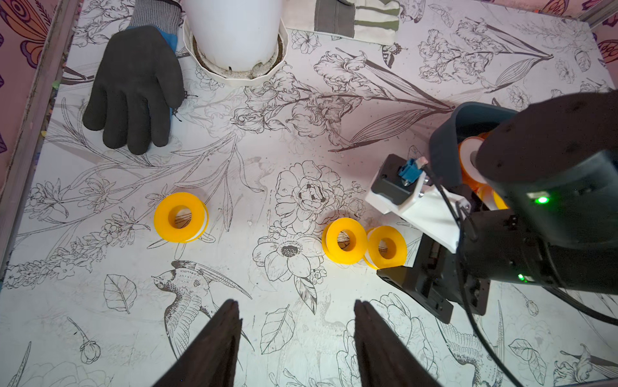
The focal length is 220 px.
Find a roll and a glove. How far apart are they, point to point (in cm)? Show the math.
Roll: at (181, 200), depth ≈ 27.5 cm
Glove: at (138, 87), depth ≈ 29.9 cm
Difference in the image plane ≈ 16.1 cm
Depth difference = 29.9 - 27.5 = 2.4 cm
Distance = √(difference in the image plane² + depth difference²) = √(16.1² + 2.4²) = 16.3 cm
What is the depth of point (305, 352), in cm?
27.6
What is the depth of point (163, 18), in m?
0.35
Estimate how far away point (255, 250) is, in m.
0.30
